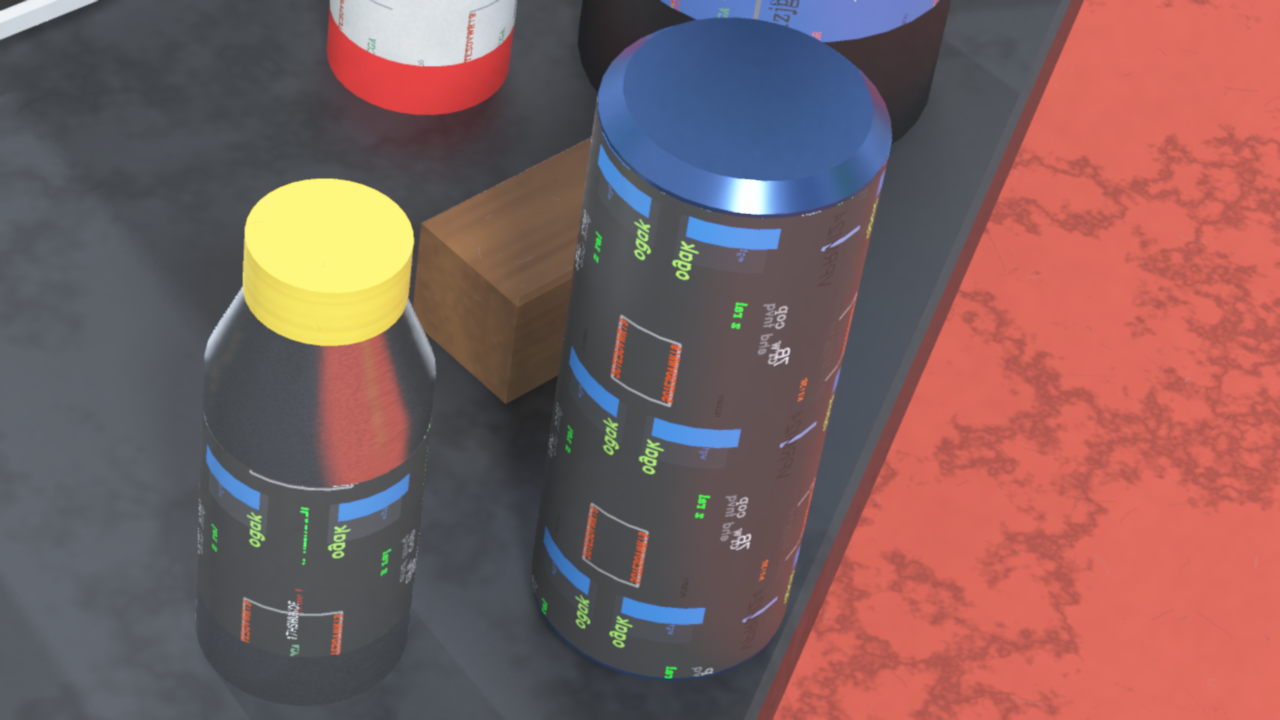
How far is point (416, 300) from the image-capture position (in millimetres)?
716

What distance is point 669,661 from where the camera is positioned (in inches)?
25.52

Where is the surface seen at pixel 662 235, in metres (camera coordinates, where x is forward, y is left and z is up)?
(0.574, -0.004, 0.022)

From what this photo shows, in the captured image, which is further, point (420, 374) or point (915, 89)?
point (915, 89)

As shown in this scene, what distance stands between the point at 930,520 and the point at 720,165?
3.990 feet

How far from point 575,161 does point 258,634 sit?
14.5cm

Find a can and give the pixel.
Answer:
(703, 341)

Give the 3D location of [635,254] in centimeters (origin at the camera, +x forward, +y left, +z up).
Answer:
(58.1, 0.1, 1.9)

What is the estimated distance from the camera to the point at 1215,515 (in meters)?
1.797

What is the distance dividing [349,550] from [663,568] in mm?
61

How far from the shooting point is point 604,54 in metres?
0.777

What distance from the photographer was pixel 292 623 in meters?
0.625

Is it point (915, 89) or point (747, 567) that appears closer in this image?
point (747, 567)

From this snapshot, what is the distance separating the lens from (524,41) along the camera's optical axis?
0.797 meters

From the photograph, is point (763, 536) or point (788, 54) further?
point (763, 536)

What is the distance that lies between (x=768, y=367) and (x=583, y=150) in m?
0.142

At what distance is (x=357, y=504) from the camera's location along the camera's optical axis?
604mm

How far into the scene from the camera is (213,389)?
1.960 feet
